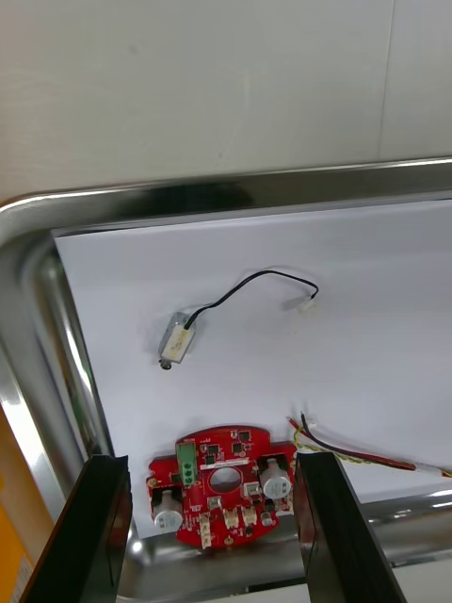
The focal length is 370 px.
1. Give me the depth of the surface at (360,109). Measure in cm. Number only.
15
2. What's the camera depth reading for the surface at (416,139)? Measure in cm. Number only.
15
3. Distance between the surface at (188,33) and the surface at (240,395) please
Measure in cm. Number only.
16
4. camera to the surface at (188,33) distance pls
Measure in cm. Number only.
13
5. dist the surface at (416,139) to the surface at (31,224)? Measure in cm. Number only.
15
